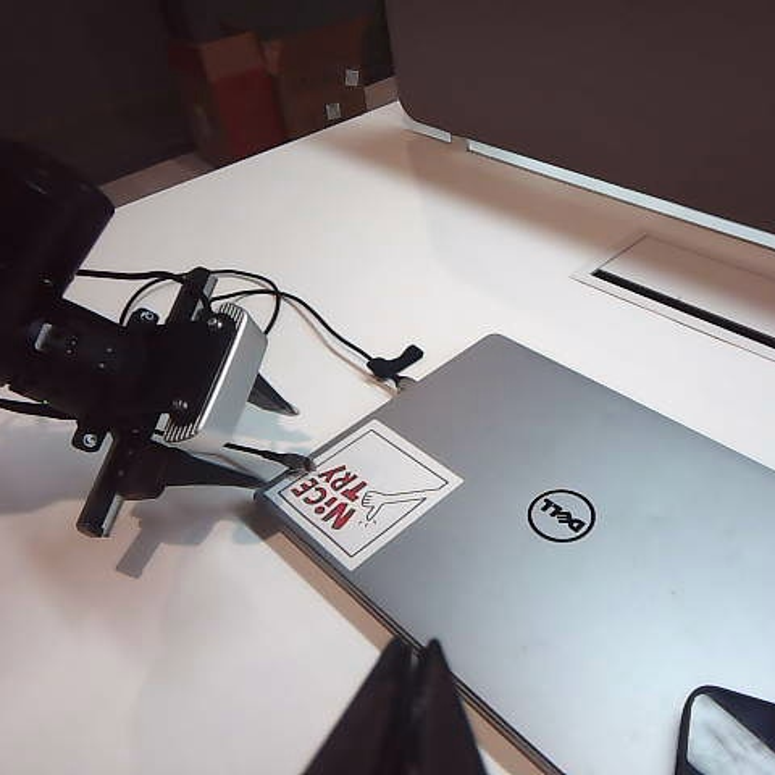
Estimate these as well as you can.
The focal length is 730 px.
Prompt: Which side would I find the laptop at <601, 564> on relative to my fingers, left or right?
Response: Right, no doubt.

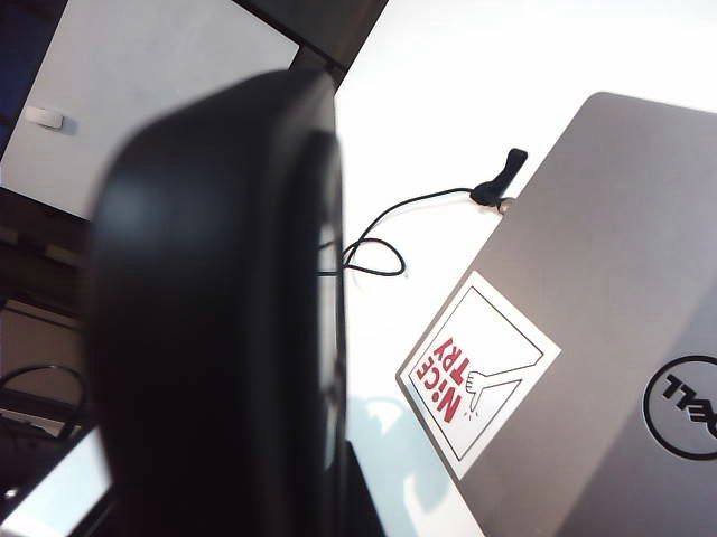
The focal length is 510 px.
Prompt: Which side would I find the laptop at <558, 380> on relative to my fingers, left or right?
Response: Right, no doubt.

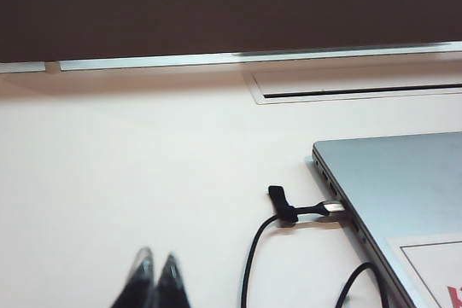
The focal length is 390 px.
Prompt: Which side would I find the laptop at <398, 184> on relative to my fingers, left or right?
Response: Right, no doubt.

